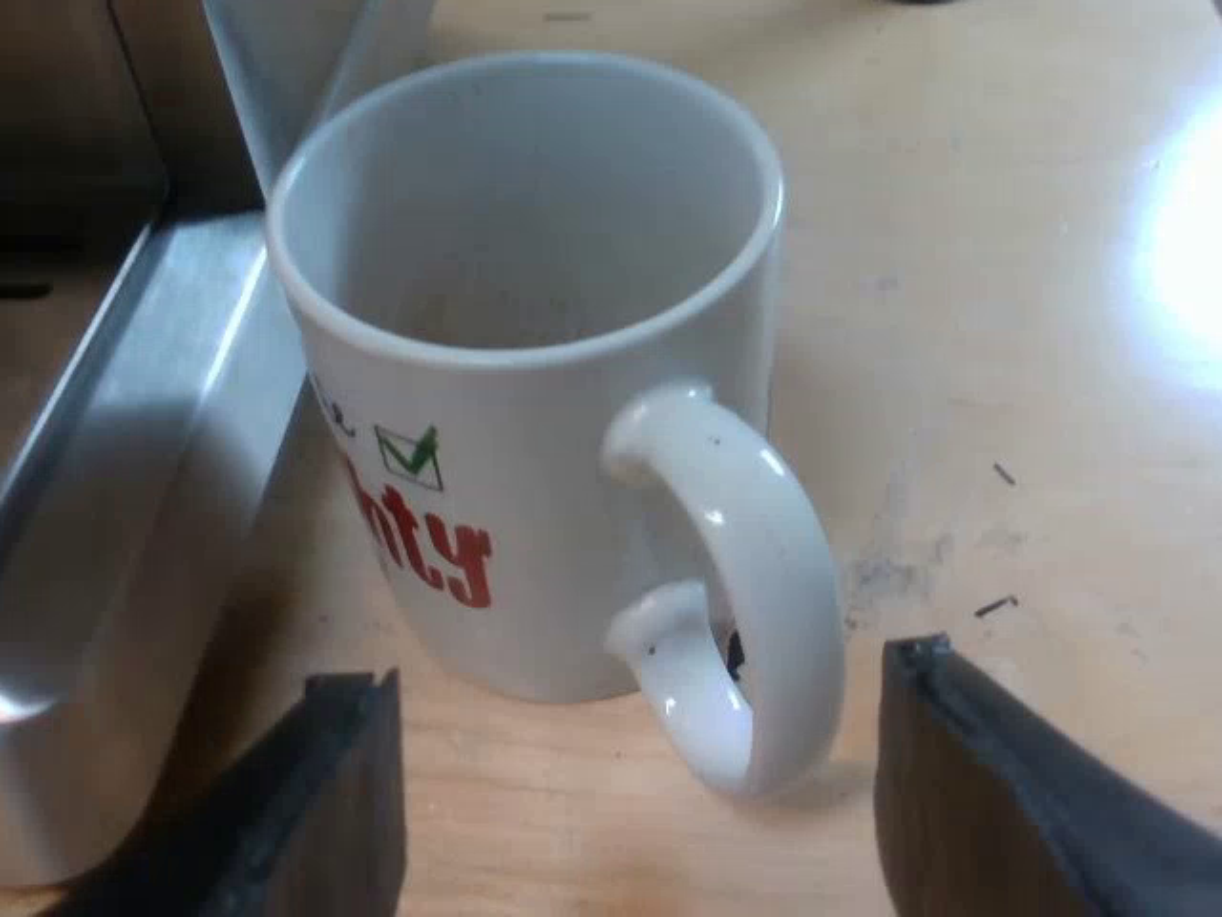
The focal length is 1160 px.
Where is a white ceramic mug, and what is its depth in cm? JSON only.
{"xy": [524, 247], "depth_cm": 23.6}
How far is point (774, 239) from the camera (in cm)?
18.2
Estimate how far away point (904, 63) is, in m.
0.385
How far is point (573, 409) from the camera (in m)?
0.169
